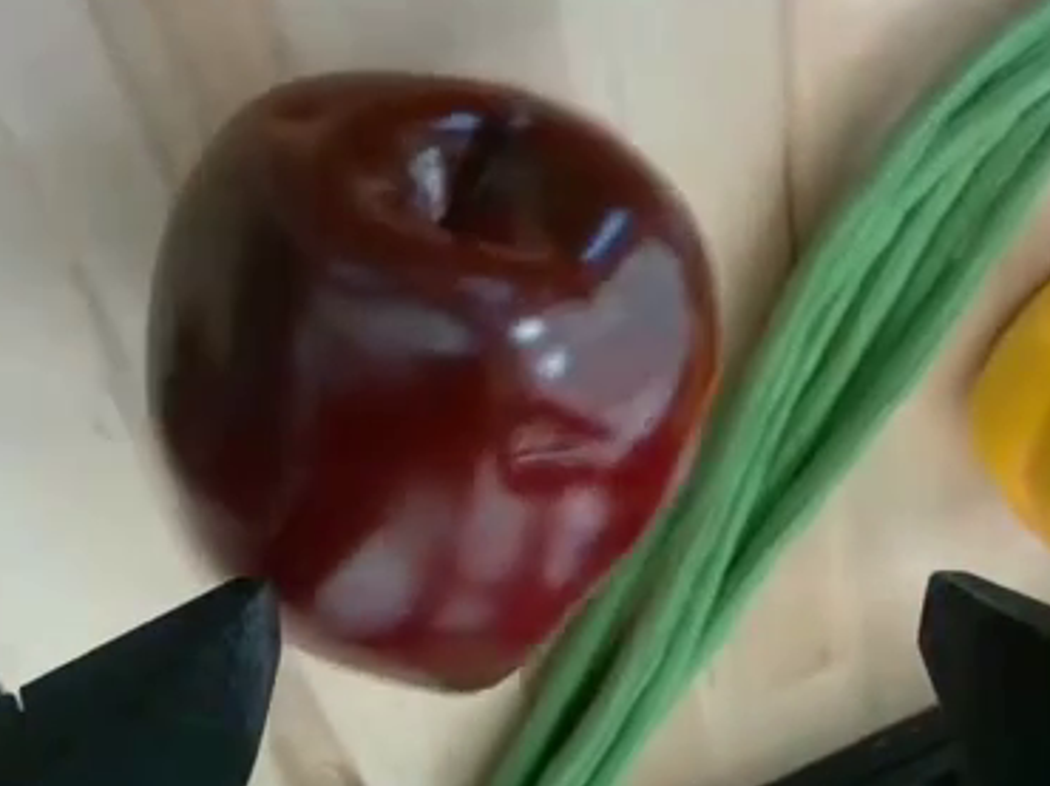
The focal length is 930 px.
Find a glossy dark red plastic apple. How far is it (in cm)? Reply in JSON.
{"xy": [438, 333], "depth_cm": 10.3}
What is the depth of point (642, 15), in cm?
15.7
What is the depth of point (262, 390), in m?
0.109
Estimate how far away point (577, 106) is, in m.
0.161
